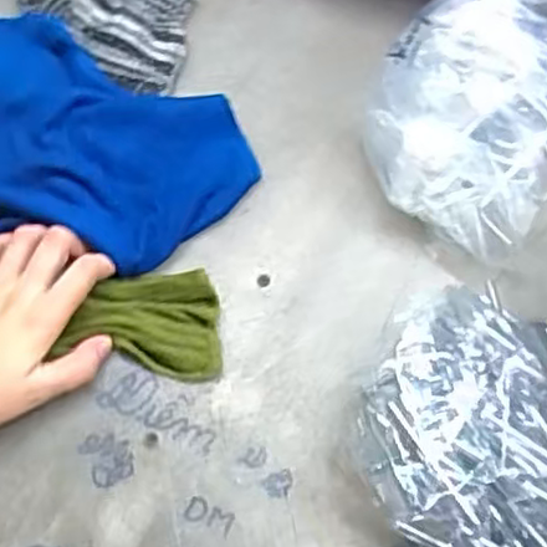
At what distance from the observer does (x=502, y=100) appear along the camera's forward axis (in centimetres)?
55.8

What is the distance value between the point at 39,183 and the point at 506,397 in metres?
0.346

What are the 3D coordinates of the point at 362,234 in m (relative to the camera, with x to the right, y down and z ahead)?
(0.064, -0.028, 0.596)

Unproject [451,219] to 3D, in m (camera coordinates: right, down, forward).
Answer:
(0.125, -0.038, 0.581)

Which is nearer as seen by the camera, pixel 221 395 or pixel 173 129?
pixel 221 395

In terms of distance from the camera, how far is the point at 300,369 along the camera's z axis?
0.556 m

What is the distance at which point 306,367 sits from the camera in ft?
1.827

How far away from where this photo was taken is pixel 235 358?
1.829 ft

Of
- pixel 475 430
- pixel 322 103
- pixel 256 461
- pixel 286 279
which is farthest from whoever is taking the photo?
pixel 322 103

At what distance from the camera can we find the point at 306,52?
667 mm

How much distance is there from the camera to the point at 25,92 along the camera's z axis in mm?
614

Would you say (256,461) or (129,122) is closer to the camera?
(256,461)

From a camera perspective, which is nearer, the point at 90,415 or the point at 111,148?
the point at 90,415

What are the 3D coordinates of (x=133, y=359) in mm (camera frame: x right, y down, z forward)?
(-91, 56, 551)

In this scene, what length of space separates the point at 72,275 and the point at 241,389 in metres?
0.132

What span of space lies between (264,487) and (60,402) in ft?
0.462

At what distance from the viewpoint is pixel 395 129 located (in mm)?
564

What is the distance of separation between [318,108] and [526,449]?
301 mm

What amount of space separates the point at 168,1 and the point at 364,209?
0.783 ft

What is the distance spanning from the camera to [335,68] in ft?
2.158

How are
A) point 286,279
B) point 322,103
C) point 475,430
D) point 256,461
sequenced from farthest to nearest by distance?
point 322,103 → point 286,279 → point 256,461 → point 475,430

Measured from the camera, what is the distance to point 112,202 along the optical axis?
591 millimetres

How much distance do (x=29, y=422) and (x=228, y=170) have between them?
0.720ft
